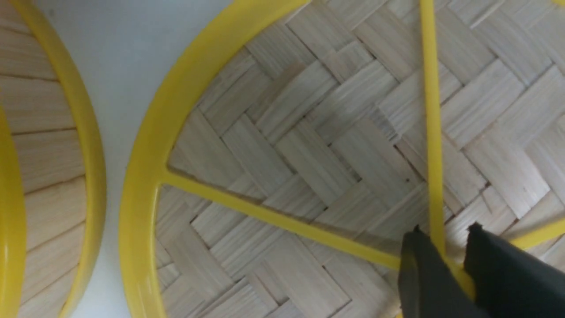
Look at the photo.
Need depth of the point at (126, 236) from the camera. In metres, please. Roughly 0.156 m.
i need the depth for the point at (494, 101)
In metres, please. The camera is 0.136 m from the point at (494, 101).
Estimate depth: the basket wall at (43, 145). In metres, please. Estimated at 0.146 m.
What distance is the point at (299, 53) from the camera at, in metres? About 0.143 m.
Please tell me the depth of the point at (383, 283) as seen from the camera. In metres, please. Roughly 0.140 m.
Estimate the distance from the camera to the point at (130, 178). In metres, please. Estimated at 0.155 m.
